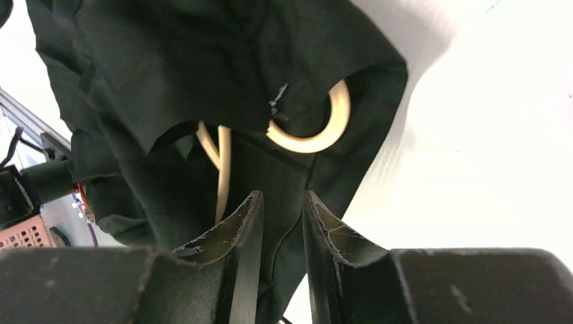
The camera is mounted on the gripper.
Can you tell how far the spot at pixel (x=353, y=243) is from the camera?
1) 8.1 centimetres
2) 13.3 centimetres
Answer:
1) 8.1 centimetres
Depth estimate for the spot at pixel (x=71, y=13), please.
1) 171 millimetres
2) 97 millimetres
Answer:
1) 171 millimetres
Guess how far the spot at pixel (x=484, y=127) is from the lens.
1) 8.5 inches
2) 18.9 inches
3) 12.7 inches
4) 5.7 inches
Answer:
4) 5.7 inches
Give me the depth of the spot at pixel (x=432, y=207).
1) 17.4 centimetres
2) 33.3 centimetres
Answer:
1) 17.4 centimetres
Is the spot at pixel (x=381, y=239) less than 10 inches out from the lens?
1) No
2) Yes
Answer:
2) Yes
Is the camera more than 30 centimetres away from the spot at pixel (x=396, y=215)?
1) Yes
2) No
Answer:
2) No
